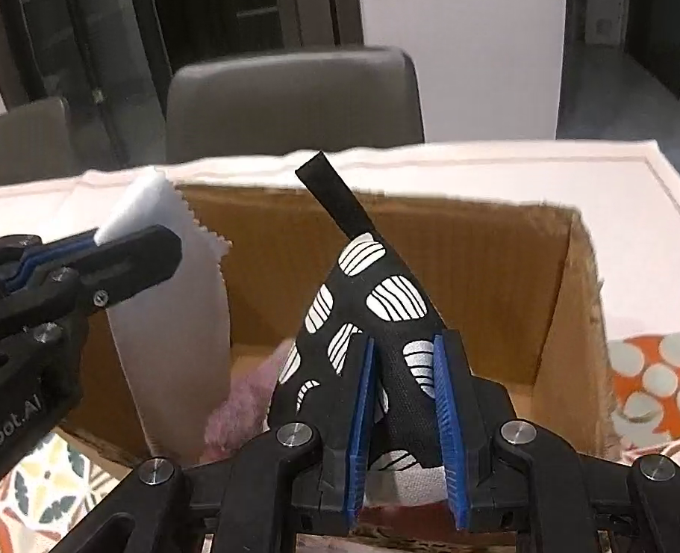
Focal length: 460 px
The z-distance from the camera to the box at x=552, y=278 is 8 in.
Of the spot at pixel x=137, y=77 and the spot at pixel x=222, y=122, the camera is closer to the spot at pixel x=222, y=122.
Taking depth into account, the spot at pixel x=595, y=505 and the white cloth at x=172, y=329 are 6 in apart.
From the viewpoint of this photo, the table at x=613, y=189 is 16 in away.
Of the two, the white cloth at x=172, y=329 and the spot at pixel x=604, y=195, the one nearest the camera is the white cloth at x=172, y=329.
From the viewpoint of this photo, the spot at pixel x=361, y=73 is 20 in away.
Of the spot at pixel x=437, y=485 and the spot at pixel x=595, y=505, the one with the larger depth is the spot at pixel x=437, y=485.
